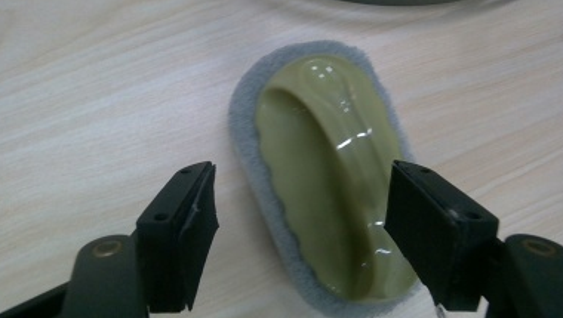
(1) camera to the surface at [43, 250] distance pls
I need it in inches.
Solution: 5.8 inches.
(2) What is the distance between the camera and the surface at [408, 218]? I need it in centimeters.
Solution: I'd say 9.1 centimeters.
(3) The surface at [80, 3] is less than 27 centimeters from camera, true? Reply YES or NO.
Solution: YES
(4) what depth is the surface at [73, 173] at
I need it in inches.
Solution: Somewhere near 5.9 inches.
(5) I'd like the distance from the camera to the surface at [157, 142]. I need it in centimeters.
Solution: The depth is 15.9 centimeters.
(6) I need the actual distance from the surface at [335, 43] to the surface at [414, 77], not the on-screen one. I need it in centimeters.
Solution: 5.0 centimeters
